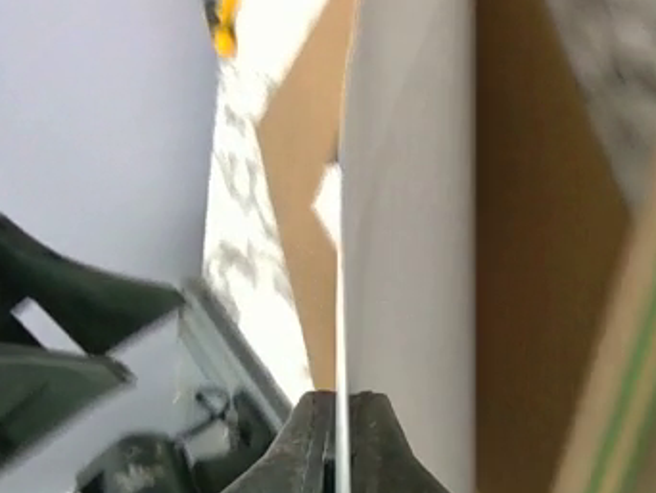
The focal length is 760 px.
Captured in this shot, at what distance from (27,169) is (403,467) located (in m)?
0.697

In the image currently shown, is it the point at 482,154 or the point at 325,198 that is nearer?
the point at 482,154

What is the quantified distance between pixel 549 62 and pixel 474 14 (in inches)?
2.25

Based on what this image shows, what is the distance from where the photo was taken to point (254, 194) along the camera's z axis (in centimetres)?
63.6

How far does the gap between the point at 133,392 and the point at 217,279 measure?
0.738 ft

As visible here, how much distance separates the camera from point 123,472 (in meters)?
0.549

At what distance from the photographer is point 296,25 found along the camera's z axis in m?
0.545

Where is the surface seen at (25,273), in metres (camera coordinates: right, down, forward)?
(-0.164, 0.015, 0.423)

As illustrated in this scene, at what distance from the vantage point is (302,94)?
1.767 ft

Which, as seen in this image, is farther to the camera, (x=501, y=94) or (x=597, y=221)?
(x=501, y=94)

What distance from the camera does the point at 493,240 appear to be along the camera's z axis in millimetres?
353

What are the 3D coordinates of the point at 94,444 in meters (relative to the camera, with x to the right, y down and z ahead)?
(-0.267, 0.228, 0.869)

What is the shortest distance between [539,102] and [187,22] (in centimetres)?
48.5

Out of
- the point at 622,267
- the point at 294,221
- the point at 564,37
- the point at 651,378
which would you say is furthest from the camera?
the point at 294,221

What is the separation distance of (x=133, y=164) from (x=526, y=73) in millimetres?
513

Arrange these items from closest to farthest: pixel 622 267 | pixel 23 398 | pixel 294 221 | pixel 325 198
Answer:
pixel 622 267 → pixel 23 398 → pixel 325 198 → pixel 294 221

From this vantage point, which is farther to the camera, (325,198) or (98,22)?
(98,22)

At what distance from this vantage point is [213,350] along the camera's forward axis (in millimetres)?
761

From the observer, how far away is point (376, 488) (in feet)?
0.297

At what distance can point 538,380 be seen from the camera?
32.8 cm

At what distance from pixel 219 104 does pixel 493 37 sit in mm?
398

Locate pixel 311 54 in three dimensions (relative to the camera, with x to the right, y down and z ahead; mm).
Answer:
(-10, -128, 521)

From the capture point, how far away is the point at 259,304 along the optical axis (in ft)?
2.109
